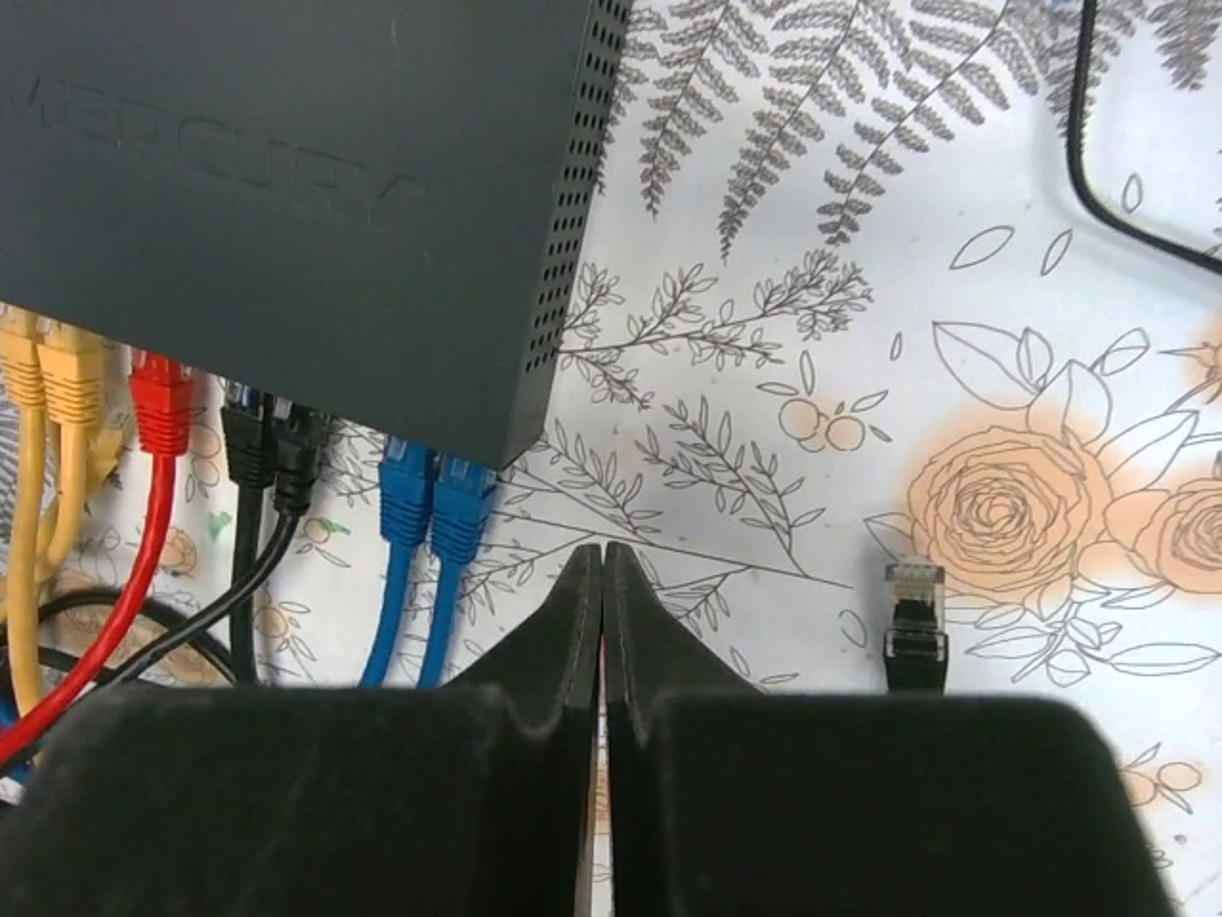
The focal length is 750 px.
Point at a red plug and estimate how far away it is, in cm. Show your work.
Position in the image: (163, 390)
Endpoints: (134, 403), (191, 403)
Apparent size = 191 - 134 = 57 px
True size ≈ 1.4 cm
Depth = focal length · true size / apparent size = 750 · 1.4 / 57 = 18.4 cm
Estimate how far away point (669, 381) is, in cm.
17.3
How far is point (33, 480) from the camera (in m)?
0.215
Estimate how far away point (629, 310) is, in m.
0.170
